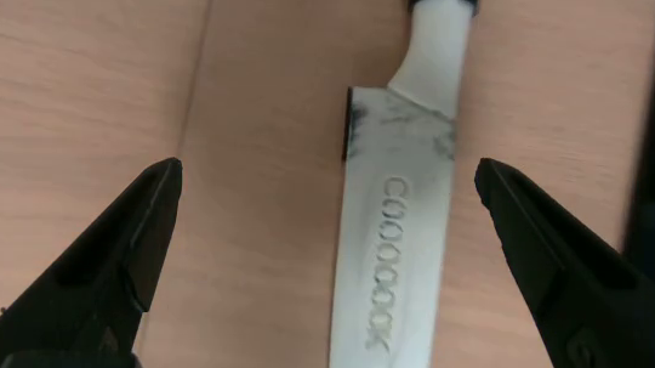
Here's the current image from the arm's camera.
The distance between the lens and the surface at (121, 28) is 13.6 centimetres.
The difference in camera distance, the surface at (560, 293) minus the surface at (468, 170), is -6.5 centimetres.
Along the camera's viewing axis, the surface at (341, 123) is 14.6 centimetres out.
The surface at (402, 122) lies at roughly 14.3 centimetres from the camera.
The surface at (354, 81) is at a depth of 14.4 centimetres.
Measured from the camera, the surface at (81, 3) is 13.5 centimetres away.
